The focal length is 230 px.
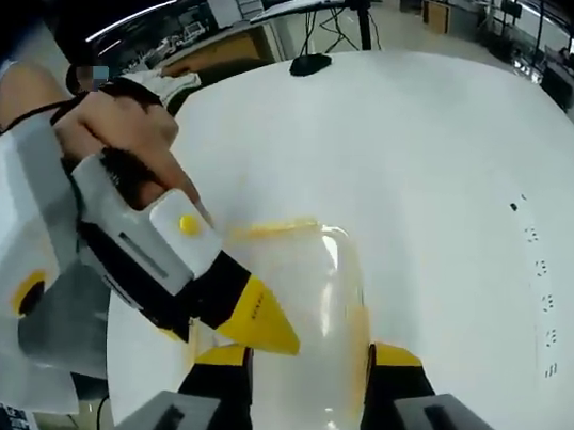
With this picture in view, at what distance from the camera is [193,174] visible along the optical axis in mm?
337

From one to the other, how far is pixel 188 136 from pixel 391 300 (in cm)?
45.2

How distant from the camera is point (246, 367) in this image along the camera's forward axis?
0.249 feet

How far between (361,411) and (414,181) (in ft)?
0.793

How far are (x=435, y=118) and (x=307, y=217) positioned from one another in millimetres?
256

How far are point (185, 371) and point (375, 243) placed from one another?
0.810ft

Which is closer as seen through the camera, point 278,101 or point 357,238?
point 357,238

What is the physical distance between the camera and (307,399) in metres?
0.146

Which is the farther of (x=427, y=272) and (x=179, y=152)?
(x=179, y=152)

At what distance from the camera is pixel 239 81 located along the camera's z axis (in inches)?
19.50

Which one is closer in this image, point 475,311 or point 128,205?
point 128,205

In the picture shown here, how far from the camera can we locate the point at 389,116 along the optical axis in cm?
28.9

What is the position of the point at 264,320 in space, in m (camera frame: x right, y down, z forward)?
(-0.011, 0.047, 0.092)

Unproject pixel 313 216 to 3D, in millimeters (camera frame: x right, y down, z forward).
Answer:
(28, 1, 237)

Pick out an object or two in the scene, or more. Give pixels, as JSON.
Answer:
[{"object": "container", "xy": [303, 347]}]

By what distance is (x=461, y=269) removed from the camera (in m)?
0.163

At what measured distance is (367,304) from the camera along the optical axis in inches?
6.96

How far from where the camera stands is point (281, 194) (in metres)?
0.262
